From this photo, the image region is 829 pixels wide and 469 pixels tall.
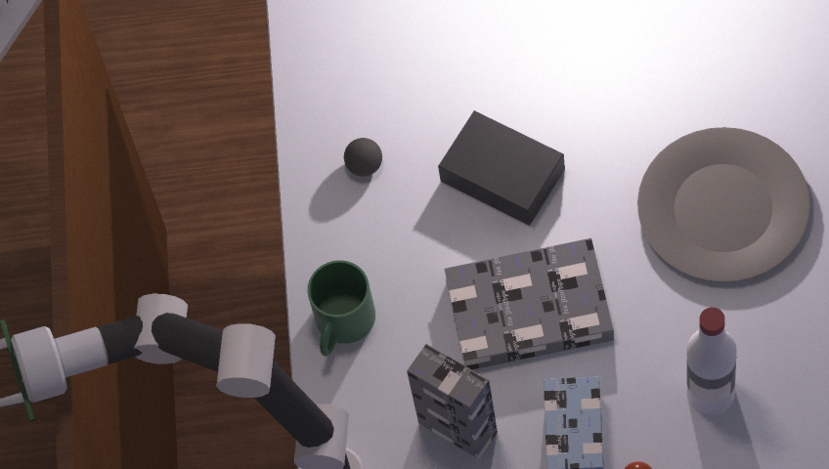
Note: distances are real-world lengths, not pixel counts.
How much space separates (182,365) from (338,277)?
839 mm

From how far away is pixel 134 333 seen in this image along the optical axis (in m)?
3.472

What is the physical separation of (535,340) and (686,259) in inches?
8.89

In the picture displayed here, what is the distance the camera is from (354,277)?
372.5cm

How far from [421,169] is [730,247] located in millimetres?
417

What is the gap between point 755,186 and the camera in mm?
3781

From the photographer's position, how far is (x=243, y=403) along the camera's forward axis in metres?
4.482

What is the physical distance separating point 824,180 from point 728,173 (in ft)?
0.404

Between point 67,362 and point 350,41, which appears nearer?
point 67,362

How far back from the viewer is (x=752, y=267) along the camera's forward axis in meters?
3.722

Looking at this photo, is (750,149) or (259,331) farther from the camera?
(750,149)

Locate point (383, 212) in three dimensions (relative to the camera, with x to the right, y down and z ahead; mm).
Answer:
(-40, -29, 3814)

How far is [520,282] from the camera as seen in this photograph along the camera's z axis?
3.720 meters

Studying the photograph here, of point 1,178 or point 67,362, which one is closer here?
point 67,362

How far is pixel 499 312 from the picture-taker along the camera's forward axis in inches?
145.87

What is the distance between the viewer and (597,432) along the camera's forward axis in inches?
141.23

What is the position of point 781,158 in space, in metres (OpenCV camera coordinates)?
(0.473, -0.098, 3.782)
